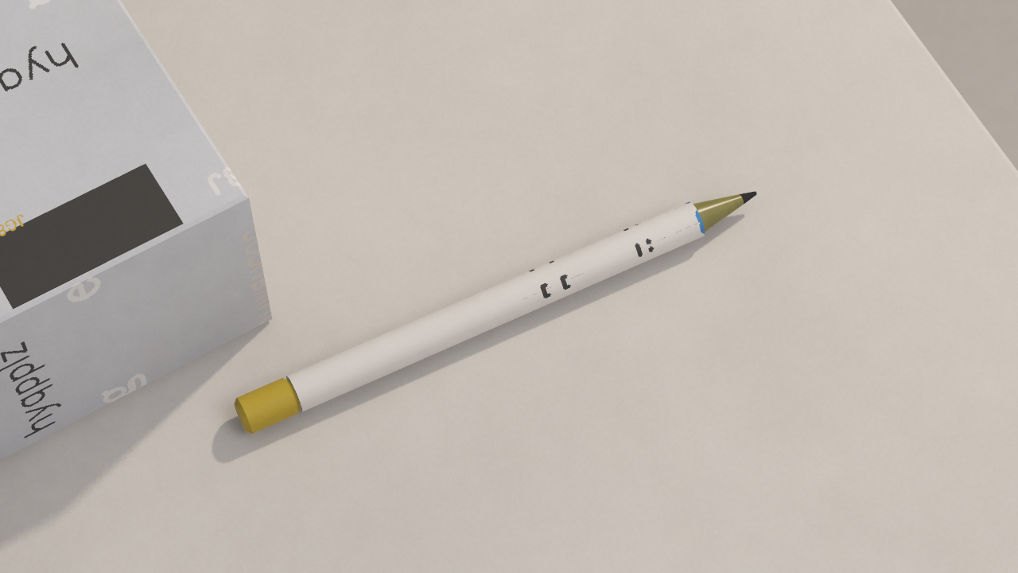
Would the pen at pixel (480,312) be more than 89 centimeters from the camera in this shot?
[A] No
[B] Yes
A
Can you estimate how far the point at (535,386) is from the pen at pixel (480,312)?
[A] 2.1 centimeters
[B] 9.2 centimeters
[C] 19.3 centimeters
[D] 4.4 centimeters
A
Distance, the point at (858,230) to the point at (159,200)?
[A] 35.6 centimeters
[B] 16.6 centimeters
B
